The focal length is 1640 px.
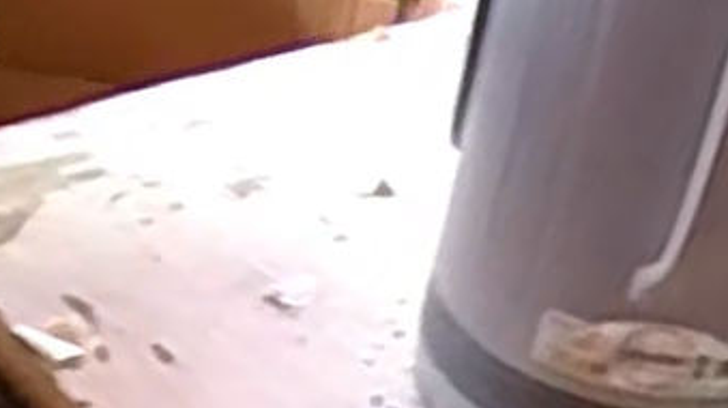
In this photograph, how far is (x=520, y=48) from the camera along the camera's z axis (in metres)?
0.606

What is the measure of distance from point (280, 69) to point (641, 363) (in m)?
0.359

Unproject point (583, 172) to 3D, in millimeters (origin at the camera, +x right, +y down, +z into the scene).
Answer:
(79, -11, 604)

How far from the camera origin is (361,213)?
82.0 cm

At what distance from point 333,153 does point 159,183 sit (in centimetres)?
9.7

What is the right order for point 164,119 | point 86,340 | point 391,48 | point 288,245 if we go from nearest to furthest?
point 86,340 → point 288,245 → point 164,119 → point 391,48

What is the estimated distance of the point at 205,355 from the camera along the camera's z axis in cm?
71.3

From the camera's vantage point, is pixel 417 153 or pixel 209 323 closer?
pixel 209 323

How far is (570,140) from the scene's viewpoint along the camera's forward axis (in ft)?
1.968

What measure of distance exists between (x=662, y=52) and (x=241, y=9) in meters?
1.068

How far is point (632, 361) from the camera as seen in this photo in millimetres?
632

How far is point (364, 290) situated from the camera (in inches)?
30.14

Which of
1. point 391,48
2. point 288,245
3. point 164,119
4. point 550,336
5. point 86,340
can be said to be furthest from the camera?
point 391,48

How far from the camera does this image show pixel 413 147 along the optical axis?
877 mm

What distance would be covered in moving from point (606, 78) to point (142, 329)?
0.248 metres

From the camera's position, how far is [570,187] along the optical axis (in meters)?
0.607

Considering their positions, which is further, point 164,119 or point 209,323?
point 164,119

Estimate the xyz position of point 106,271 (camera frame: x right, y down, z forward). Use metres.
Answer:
(-0.119, 0.031, 0.754)

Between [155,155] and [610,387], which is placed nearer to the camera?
[610,387]

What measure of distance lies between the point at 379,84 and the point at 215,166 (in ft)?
0.431

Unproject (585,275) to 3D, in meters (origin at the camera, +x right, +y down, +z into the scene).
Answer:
(0.081, 0.027, 0.618)

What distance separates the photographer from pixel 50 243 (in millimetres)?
763

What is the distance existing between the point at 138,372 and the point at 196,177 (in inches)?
6.25
